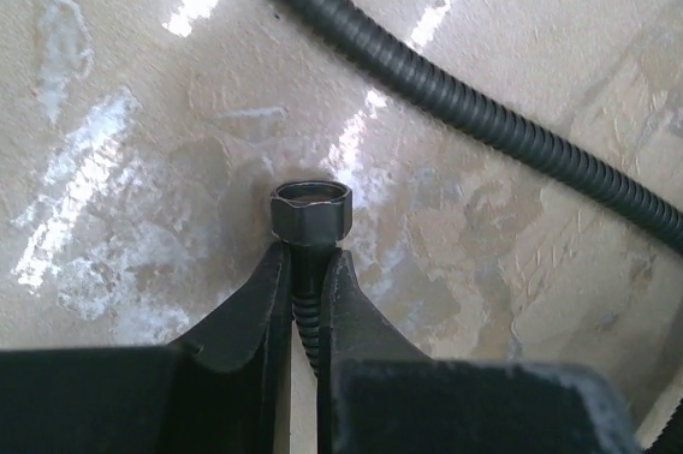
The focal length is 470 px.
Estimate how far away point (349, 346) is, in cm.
7.5
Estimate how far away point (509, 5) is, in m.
0.149
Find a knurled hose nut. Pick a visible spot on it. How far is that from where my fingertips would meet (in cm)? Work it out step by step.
Where the fingertips would meet: at (311, 257), depth ~ 14.8 cm
Knurled hose nut: at (312, 211), depth ~ 12.7 cm
Forward = object depth - fingertip depth = 12.7 - 14.8 = -2.1 cm
Right of the fingertips ~ 0.1 cm
Down from the fingertips ~ -1.6 cm
Straight-line distance = sqrt(forward**2 + right**2 + down**2) = sqrt((-2.1)**2 + 0.1**2 + (-1.6)**2) = 2.6 cm
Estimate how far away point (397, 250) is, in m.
0.161
